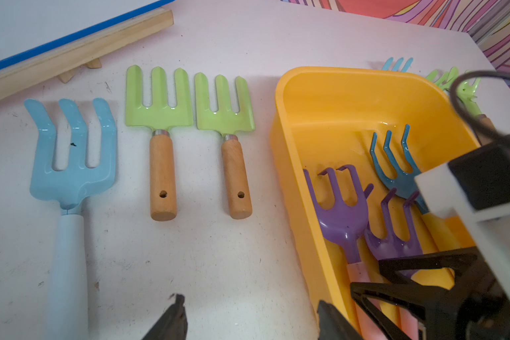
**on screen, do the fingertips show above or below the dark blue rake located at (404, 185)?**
below

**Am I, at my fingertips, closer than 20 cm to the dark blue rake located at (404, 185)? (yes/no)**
no

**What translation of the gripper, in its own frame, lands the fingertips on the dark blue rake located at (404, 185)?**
right: 20.3 cm, then down: 3.7 cm, then forward: 19.9 cm

